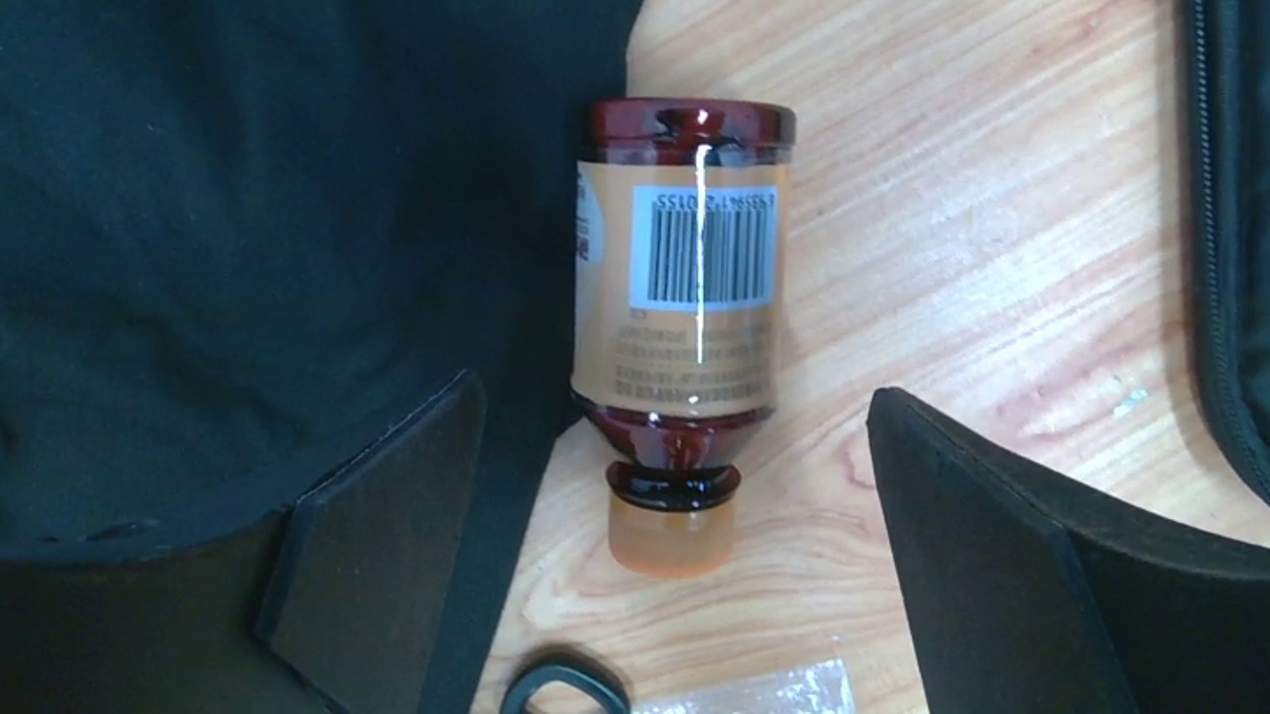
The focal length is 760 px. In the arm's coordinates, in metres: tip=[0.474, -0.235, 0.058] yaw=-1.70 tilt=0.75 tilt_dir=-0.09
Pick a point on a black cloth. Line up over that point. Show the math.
Black cloth: at (267, 69)
Going straight down, the gripper lands at: (673, 394)
Offset right in the picture ~ -0.084 m
Offset up in the picture ~ 0.064 m
Picture right, in the arm's axes = (cos(yaw), sin(yaw)) = (cos(-1.70), sin(-1.70)) = (-0.129, -0.992)
Picture up, in the arm's axes = (-sin(yaw), cos(yaw)) = (0.992, -0.129)
Move = offset right * picture right + offset up * picture up = -0.084 * (-0.129, -0.992) + 0.064 * (0.992, -0.129) = (0.074, 0.075) m
Target = tip + move = (0.474, -0.235) + (0.074, 0.075) = (0.548, -0.160) m
Length of the move = sqrt(0.074**2 + 0.075**2) = 0.105 m
Already lined up (within 0.02 m)? 0.105 >= 0.02, so no
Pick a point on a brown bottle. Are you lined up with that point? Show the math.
Brown bottle: at (681, 192)
Going straight down, the gripper lands at: (673, 394)
Offset right in the picture ~ 0.001 m
Offset up in the picture ~ 0.039 m
Picture right, in the arm's axes = (cos(yaw), sin(yaw)) = (cos(-1.70), sin(-1.70)) = (-0.129, -0.992)
Picture up, in the arm's axes = (-sin(yaw), cos(yaw)) = (0.992, -0.129)
Move = offset right * picture right + offset up * picture up = 0.001 * (-0.129, -0.992) + 0.039 * (0.992, -0.129) = (0.039, -0.006) m
Target = tip + move = (0.474, -0.235) + (0.039, -0.006) = (0.513, -0.241) m
Length of the move = sqrt(0.039**2 + (-0.006)**2) = 0.039 m
Lined up (within 0.02 m)? 0.039 >= 0.02, so no
